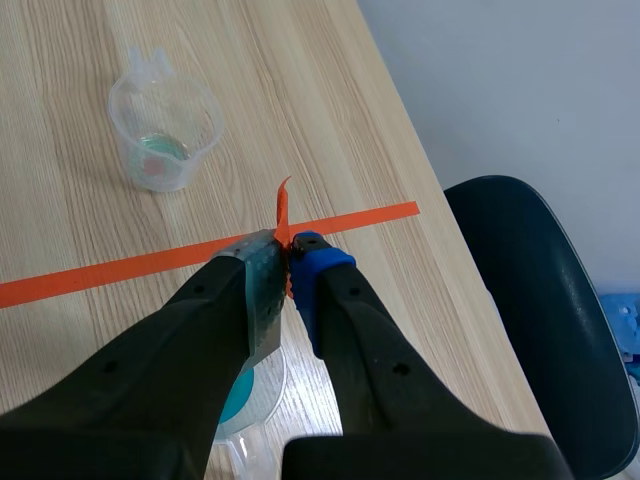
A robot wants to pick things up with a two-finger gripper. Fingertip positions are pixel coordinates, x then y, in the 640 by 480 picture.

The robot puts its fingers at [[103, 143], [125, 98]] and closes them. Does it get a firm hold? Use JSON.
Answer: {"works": false, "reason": "finger_hits_object"}

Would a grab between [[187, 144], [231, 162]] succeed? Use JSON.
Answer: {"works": true}

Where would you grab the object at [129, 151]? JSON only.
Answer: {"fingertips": [[115, 73], [151, 114]]}

